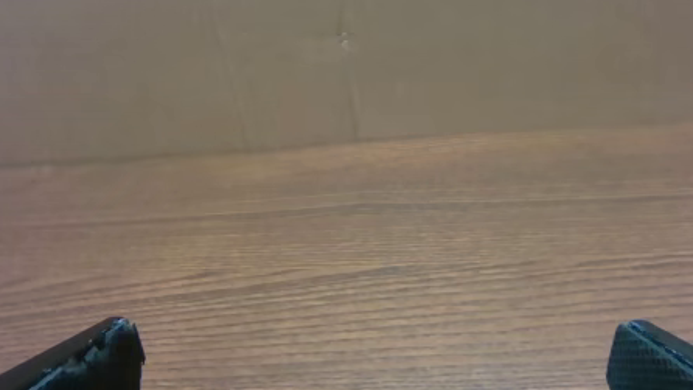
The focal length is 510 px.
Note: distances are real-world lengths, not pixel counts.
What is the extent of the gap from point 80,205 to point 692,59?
717 mm

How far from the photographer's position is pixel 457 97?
593 mm

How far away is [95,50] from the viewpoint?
25.17 inches

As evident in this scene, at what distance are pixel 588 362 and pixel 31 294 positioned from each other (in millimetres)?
452

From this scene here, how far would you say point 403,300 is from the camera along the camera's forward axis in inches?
14.87

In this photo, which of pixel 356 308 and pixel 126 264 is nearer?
pixel 356 308

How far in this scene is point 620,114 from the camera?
56.9 cm

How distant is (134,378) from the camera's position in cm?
9.8

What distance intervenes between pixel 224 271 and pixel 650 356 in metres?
0.40

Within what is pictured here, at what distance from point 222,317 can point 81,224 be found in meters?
0.27

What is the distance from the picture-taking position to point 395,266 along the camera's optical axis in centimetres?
41.4

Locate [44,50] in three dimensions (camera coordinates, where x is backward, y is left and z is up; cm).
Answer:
(-65.1, 38.5, 18.6)

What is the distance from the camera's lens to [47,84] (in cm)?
67.6

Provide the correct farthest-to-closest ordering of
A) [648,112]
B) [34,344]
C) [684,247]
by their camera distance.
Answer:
[648,112] > [34,344] > [684,247]

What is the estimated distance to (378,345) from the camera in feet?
1.13

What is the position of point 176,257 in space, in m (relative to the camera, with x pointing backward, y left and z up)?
(-0.479, 0.156, -0.056)

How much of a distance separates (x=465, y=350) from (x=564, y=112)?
370 mm

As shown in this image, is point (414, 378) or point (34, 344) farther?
point (34, 344)

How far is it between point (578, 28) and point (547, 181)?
0.18 m

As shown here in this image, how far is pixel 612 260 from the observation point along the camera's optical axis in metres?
0.38

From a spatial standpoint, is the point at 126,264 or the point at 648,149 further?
the point at 648,149

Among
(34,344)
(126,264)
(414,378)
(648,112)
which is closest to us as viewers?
(414,378)

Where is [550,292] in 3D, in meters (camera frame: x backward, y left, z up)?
(-0.358, -0.147, -0.070)
